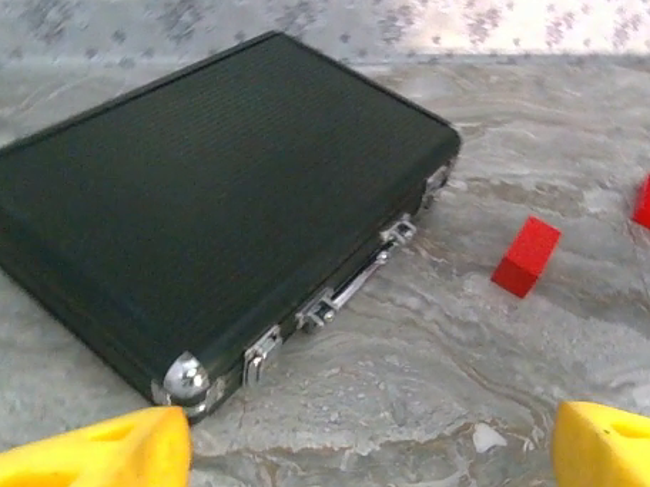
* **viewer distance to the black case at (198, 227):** 333 millimeters
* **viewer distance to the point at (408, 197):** 393 millimeters
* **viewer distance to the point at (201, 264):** 316 millimeters
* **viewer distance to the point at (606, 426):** 78 millimeters
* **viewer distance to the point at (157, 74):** 539 millimeters
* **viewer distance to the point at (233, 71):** 443 millimeters
